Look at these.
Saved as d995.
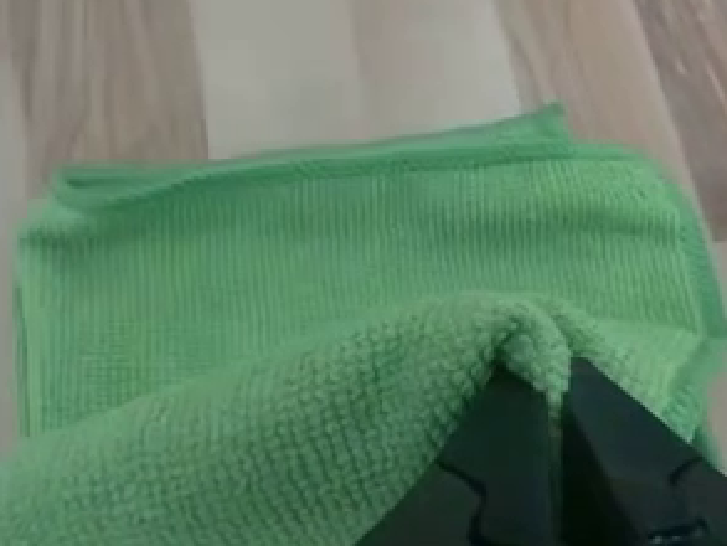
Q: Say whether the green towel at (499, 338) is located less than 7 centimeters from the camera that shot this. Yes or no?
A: No
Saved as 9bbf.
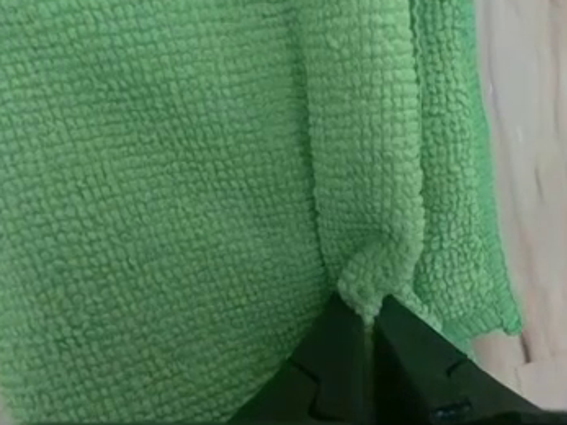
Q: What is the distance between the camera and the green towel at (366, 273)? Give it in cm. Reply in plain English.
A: I'd say 10.4 centimeters.
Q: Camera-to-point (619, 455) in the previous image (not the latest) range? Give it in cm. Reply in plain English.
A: It's 7.5 centimeters away.
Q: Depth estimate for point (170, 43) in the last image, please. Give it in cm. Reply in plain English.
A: About 10.3 centimeters from the camera.
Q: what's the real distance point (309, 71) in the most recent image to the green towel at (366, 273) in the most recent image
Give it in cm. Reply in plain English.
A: It comes to 4.1 centimeters.
